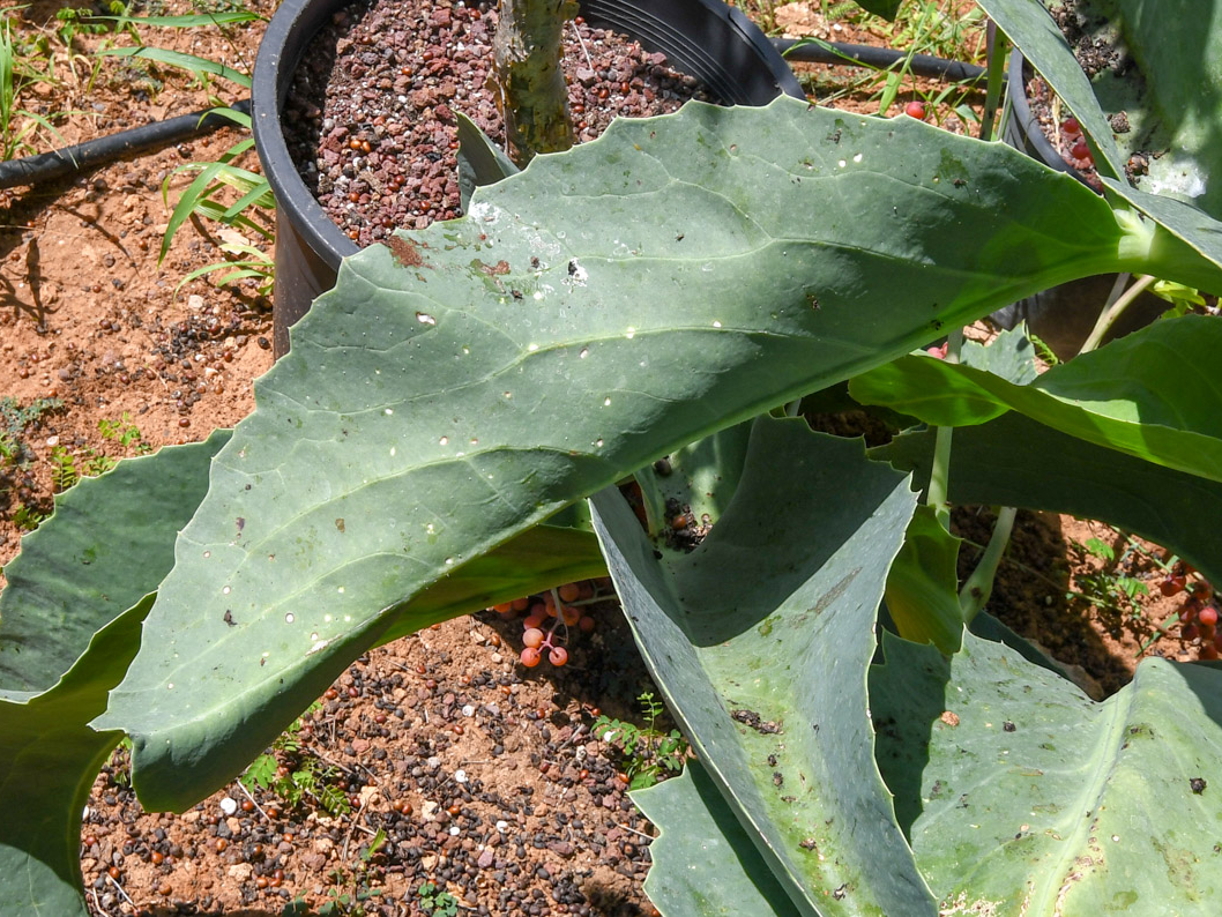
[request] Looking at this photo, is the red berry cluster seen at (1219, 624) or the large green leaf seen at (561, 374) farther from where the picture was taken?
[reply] The red berry cluster
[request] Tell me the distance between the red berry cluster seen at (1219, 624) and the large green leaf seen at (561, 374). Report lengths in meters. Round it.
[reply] 0.56 meters
